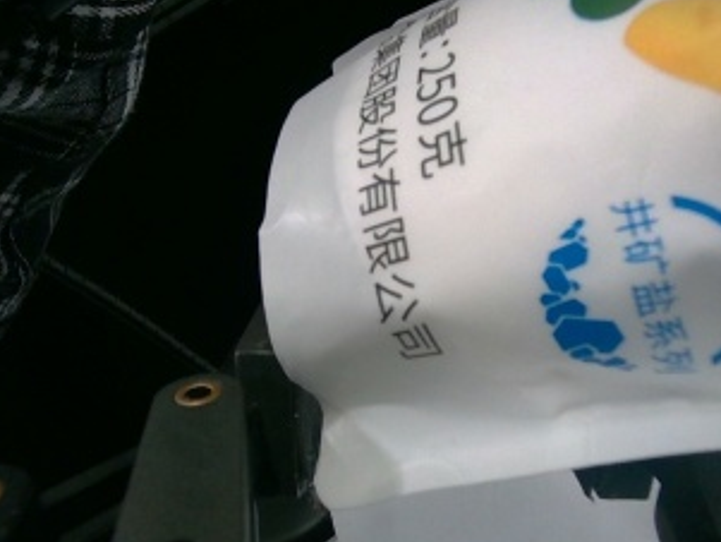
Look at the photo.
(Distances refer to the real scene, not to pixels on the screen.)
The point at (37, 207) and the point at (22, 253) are 0.8 in apart.
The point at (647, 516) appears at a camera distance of 7.0 in.
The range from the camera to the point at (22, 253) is 7.8 in.
